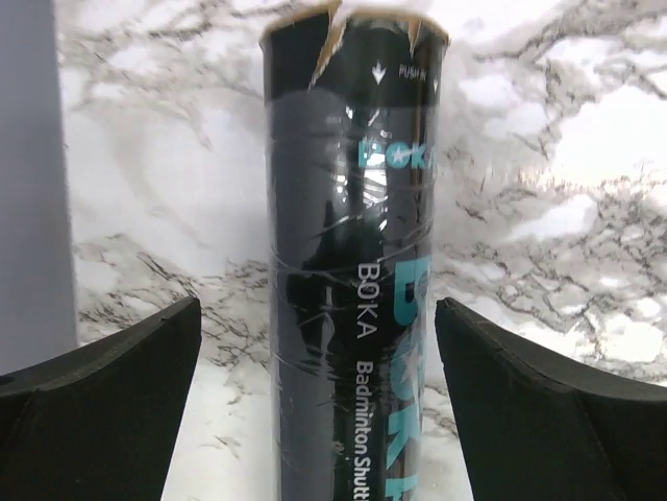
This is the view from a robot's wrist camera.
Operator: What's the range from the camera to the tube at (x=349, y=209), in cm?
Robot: about 13.0 centimeters
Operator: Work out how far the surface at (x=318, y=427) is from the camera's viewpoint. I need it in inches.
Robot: about 5.9 inches
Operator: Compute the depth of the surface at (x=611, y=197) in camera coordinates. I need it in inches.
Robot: about 7.3 inches
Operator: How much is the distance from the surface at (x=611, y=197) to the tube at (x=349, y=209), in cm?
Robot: about 13.4 centimeters
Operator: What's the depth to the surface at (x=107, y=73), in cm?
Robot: about 19.7 centimeters
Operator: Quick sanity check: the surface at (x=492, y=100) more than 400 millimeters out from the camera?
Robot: no
